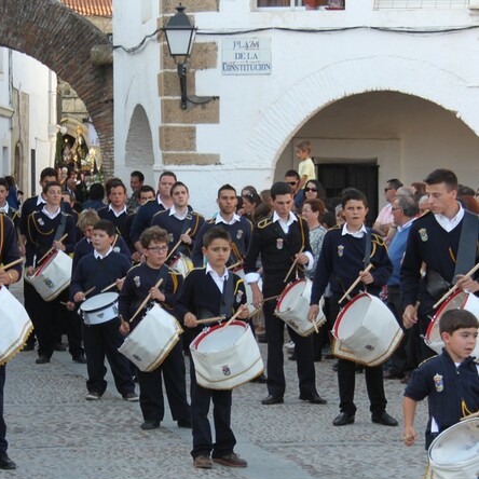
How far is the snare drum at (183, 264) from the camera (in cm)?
1404.7
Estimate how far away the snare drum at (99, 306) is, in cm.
1200.0
